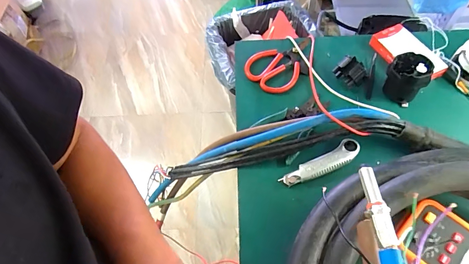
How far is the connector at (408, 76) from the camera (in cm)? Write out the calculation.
Opposite edges: (424, 55), (388, 99)
Real span across the view ≈ 10.9 cm
Apparent span = √((424 − 388)² + (99 − 55)²) = 57 px
Focal length ≈ 310 px
Depth = focal length × real span / apparent span = 310 × 10.9 / 57 = 59.3 cm
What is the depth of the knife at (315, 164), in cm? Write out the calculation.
Opposite edges: (286, 185), (358, 143)
Real span across the view ≈ 14.7 cm
Apparent span = √((358 − 286)² + (185 − 143)²) = 83 px
Depth = focal length × real span / apparent span = 310 × 14.7 / 83 = 54.9 cm
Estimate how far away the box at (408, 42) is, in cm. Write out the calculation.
Opposite edges: (380, 31), (435, 79)
Real span across the view ≈ 15.8 cm
Apparent span = √((435 − 380)² + (79 − 31)²) = 73 px
Depth = focal length × real span / apparent span = 310 × 15.8 / 73 = 67.1 cm
